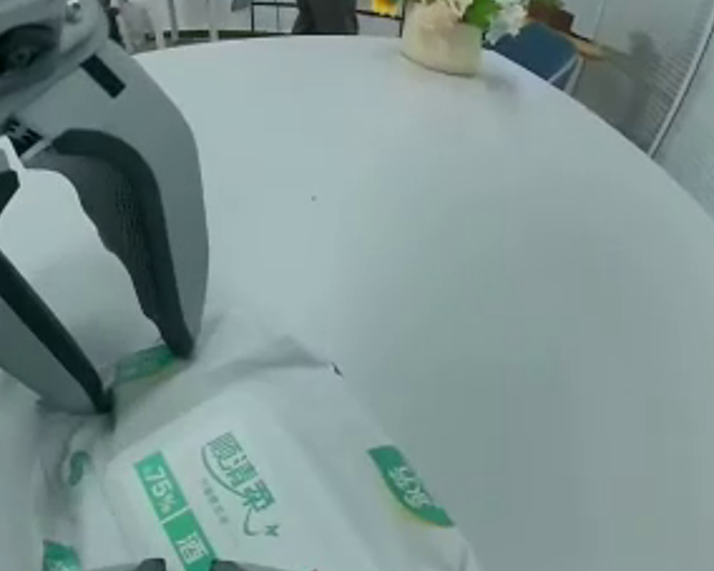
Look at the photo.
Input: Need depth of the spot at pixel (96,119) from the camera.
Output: about 10.3 centimeters
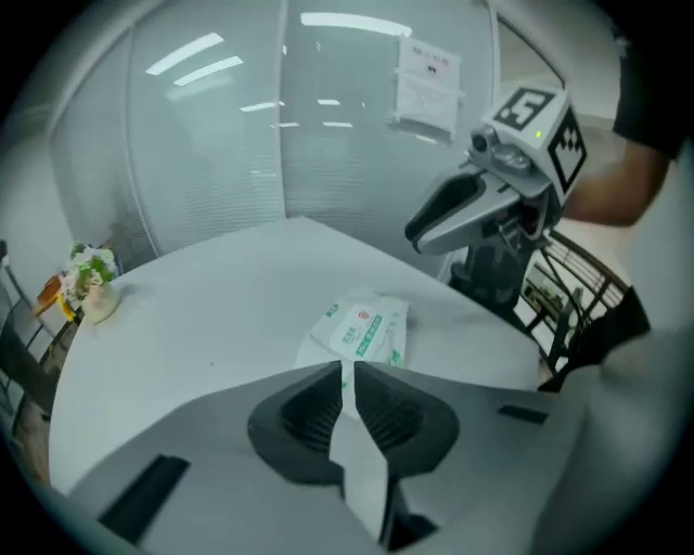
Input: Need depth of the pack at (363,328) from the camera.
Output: about 23.6 centimeters
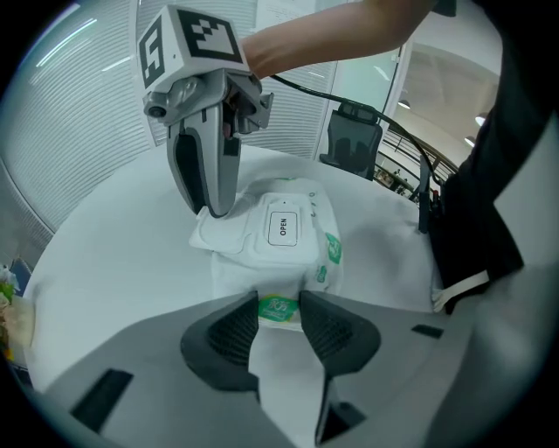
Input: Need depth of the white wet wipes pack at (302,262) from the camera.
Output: about 11.4 centimeters
